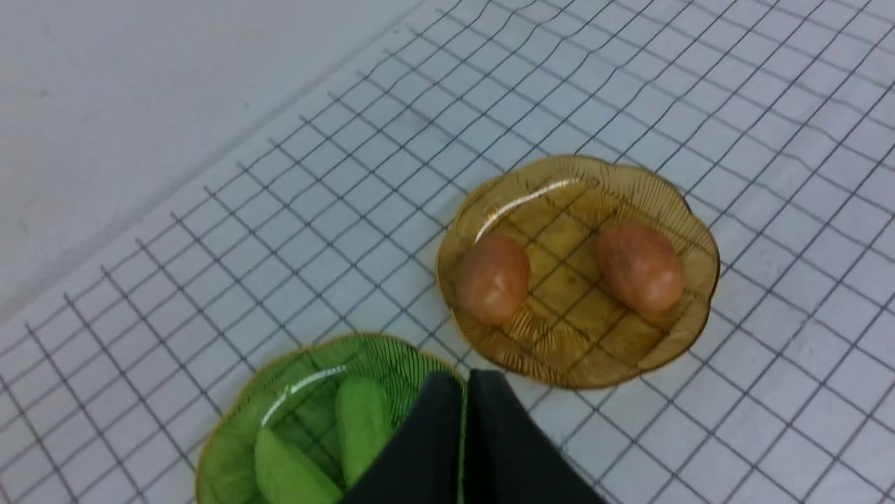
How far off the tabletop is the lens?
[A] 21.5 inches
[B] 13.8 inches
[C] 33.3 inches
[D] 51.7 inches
A

